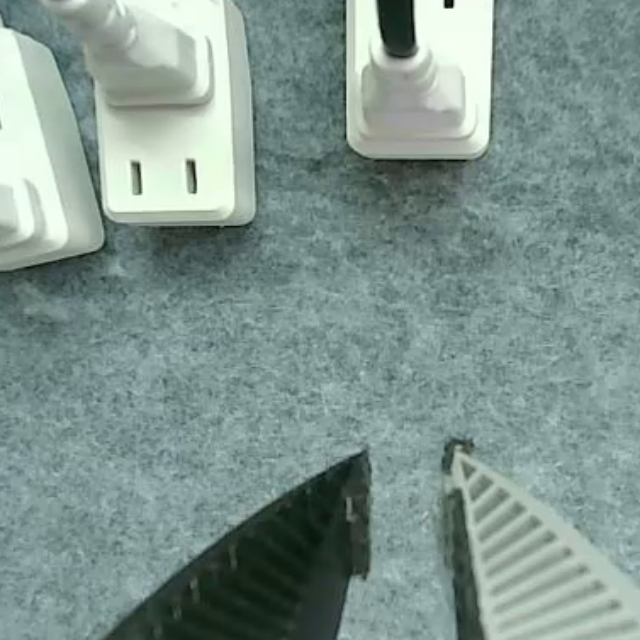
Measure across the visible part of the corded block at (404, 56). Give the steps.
True size ~ 2.9 cm
Edges: (347, 56), (493, 56)
Size in pixels = 493 - 347 = 146 px
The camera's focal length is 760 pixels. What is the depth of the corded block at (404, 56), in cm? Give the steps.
Distance from the camera = focal length * true size / size in pixels = 760 * 2.9 / 146 = 15.1 cm
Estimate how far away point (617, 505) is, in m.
0.18
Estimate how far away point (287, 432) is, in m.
0.19
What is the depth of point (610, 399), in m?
0.18
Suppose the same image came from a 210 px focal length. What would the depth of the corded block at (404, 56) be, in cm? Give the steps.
Distance from the camera = focal length * true size / size in pixels = 210 * 2.9 / 146 = 4.2 cm
